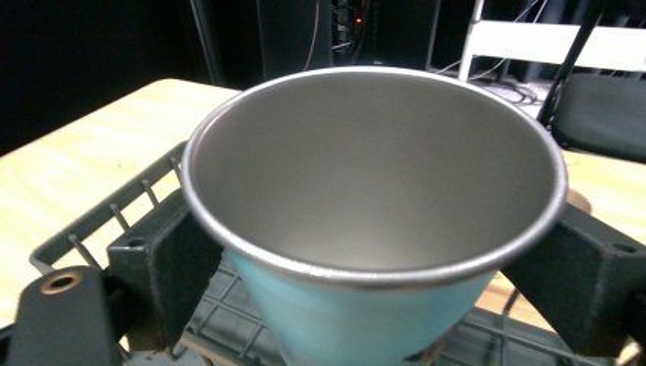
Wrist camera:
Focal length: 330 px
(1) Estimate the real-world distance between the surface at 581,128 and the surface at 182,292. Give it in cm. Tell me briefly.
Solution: Just about 84.6 centimetres.
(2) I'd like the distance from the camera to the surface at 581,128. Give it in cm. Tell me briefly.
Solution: Somewhere near 68.2 centimetres.
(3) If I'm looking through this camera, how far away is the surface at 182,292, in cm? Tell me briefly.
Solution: The surface at 182,292 sits about 7.4 centimetres away.
